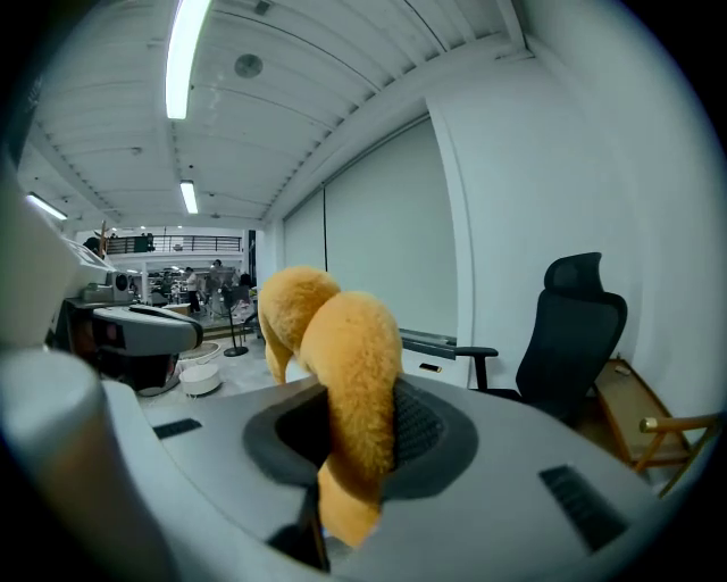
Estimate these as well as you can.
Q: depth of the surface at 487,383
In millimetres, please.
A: Around 819 mm.
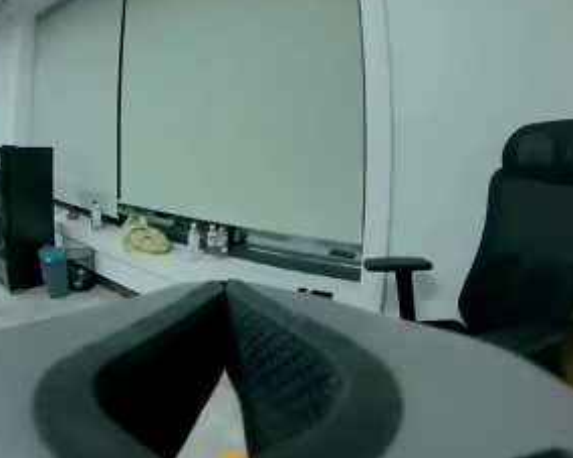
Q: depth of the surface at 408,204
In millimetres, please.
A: Around 1145 mm.
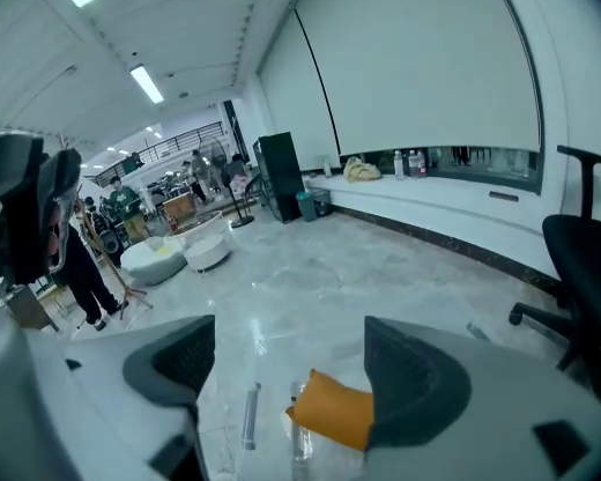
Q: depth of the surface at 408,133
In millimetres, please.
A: Around 1015 mm.
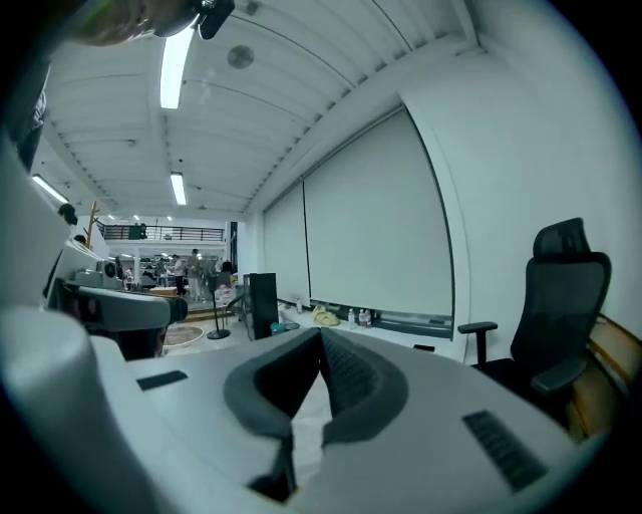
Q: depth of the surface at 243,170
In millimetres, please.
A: Around 2305 mm.
